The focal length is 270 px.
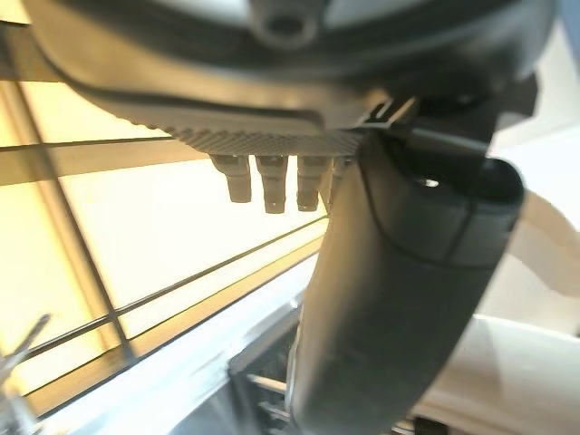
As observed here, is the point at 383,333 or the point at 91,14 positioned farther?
the point at 383,333

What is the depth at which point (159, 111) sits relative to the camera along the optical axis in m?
0.062

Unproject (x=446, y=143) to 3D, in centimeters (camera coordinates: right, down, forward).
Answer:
(2.7, -1.6, 5.3)

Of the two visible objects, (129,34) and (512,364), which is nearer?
(129,34)

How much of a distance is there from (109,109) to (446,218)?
0.076m

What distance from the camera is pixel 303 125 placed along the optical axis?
2.65 inches

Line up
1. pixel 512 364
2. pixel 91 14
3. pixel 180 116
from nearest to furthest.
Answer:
pixel 91 14
pixel 180 116
pixel 512 364

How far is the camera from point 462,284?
0.056m

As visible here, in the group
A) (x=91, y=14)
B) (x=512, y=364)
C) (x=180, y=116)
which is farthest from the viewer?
(x=512, y=364)

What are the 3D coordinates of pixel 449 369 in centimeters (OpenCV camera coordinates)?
(6.7, 6.4, 12.6)

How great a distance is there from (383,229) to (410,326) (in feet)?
0.081

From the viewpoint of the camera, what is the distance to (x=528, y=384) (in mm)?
110

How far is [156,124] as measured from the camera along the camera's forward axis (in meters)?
0.069

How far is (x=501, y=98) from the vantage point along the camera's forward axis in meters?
0.053

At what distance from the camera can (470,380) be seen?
0.121 m

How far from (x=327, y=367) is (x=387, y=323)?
2.8 centimetres

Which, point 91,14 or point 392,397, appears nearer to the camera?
point 91,14

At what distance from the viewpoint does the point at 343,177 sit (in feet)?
0.235

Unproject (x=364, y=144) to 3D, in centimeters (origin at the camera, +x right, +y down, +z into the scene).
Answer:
(1.5, -2.0, 6.5)

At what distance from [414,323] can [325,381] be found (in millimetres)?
39

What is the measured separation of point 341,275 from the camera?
0.068m

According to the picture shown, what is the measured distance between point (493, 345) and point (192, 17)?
152mm
